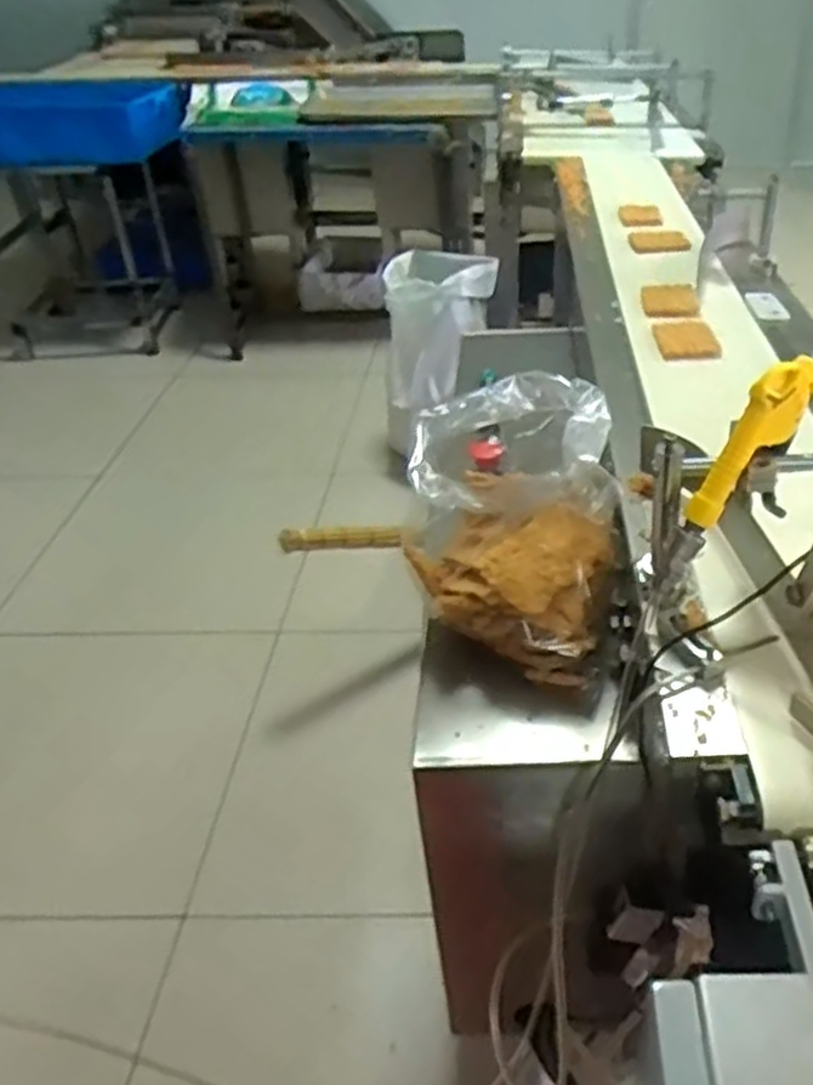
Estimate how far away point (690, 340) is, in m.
1.02
